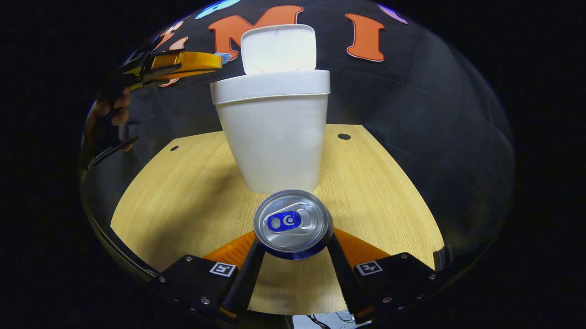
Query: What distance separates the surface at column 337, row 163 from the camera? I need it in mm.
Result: Approximately 411 millimetres
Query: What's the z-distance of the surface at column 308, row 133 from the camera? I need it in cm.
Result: Approximately 22.9 centimetres
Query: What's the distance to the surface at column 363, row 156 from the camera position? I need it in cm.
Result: Approximately 43.6 centimetres
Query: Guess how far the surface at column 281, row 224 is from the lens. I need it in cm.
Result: Approximately 10.7 centimetres
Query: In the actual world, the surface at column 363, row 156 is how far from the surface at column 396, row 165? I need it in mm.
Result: Approximately 121 millimetres
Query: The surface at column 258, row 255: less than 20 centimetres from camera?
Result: Yep
